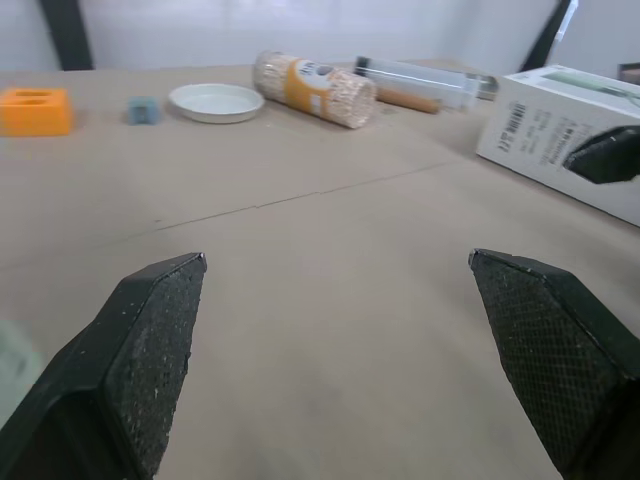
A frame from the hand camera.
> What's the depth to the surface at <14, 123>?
33.9 cm.
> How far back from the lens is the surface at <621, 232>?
33.6 cm.
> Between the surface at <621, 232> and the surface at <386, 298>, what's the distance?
24.6 cm.
